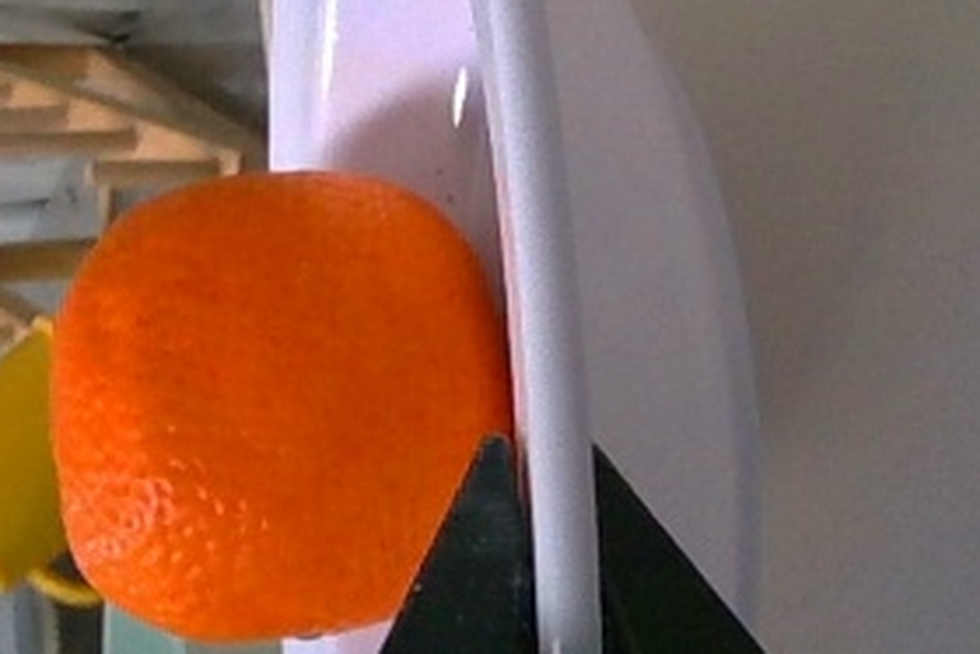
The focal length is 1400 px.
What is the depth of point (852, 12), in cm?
17.0
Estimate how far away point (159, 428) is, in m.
0.154
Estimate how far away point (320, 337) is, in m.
0.158
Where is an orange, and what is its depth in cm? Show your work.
Pixel: (278, 400)
Edge pixels: (281, 173), (281, 634)
Span in pixels = 634 − 173 = 461 px
Actual span ≈ 5.5 cm
Depth = focal length × actual span ÷ span in pixels = 1400 × 5.5 ÷ 461 = 16.7 cm
